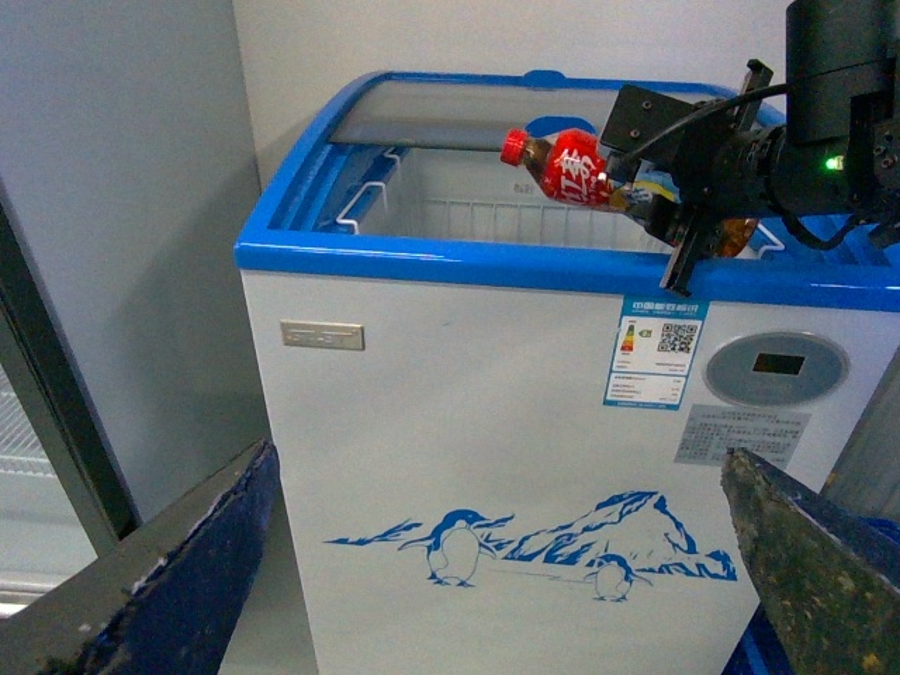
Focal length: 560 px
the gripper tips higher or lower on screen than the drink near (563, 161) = lower
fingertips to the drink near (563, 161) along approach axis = 30 cm
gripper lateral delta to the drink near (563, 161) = right 7 cm
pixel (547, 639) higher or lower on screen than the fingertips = lower
